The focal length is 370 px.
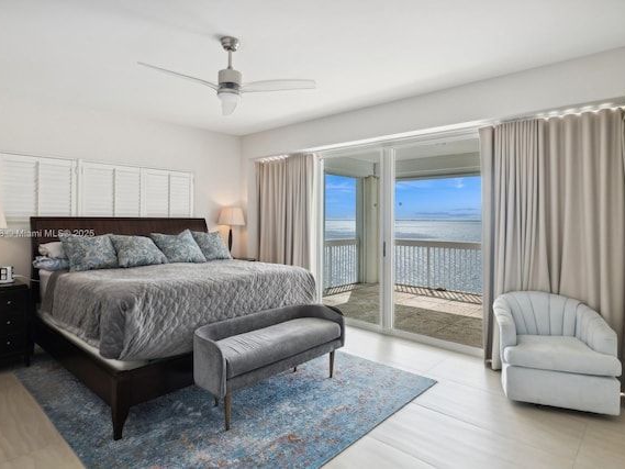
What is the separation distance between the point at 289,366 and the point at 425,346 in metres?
1.93

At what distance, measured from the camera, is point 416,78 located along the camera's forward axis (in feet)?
11.3

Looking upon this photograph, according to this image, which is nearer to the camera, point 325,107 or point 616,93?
point 616,93

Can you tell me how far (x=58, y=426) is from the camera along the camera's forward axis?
7.90ft

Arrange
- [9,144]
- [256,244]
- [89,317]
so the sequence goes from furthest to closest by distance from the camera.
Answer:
1. [256,244]
2. [9,144]
3. [89,317]

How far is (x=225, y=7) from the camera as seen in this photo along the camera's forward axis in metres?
2.30

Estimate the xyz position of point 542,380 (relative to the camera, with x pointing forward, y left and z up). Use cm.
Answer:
(267, -163, -104)

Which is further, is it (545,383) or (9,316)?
(9,316)

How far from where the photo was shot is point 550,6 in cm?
231

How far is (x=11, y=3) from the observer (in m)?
2.24

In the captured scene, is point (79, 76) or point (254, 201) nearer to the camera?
point (79, 76)

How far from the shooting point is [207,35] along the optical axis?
2.65m

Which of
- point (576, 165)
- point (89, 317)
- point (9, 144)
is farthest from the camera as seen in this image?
point (9, 144)

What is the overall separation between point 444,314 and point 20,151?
4.93 metres

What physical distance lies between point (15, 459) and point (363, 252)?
377 centimetres

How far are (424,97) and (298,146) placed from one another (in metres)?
1.81

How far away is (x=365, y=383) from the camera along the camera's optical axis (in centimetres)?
311

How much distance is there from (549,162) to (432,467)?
265cm

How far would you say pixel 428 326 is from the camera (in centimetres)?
431

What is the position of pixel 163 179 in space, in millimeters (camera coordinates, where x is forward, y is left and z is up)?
(4946, 2003, 736)

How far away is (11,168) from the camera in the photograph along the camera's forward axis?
373 centimetres

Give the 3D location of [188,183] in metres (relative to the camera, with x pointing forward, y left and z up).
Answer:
(5.22, 1.76, 0.71)

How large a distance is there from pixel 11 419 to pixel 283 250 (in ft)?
11.4
